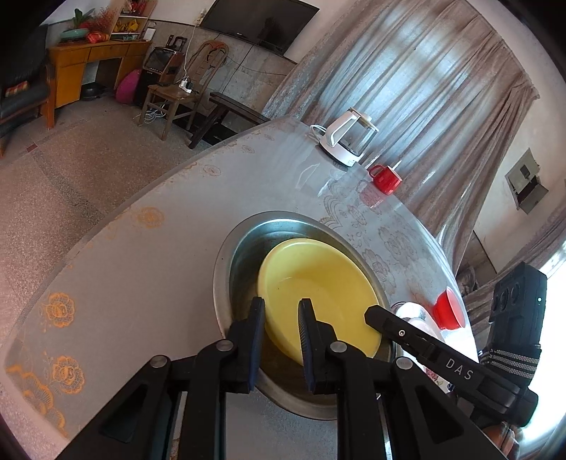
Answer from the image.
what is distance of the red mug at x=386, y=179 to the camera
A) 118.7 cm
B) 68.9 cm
B) 68.9 cm
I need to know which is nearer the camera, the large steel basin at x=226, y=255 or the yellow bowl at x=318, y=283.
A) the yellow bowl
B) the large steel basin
B) the large steel basin
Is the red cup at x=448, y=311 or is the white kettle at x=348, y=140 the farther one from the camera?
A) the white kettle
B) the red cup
A) the white kettle
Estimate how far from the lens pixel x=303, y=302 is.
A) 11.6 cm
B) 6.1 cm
A) 11.6 cm
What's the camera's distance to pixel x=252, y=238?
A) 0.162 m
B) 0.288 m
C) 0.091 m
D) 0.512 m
A) 0.162 m
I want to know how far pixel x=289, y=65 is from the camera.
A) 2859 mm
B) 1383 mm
B) 1383 mm
